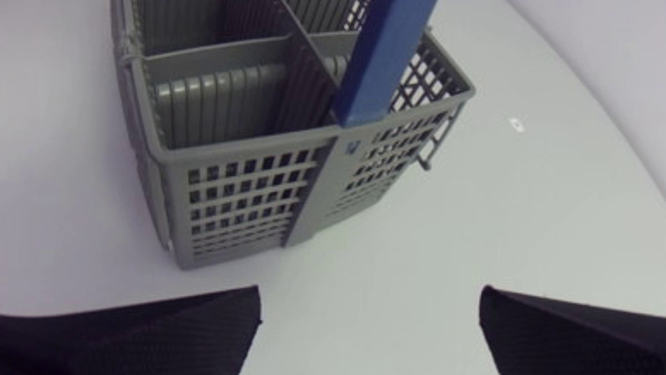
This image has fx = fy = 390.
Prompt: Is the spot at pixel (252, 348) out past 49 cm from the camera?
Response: No

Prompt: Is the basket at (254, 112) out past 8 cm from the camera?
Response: Yes

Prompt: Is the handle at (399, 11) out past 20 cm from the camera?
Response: No

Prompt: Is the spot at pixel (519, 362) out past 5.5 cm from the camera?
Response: Yes

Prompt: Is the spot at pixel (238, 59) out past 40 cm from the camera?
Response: No

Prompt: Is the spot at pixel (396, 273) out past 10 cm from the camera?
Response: Yes

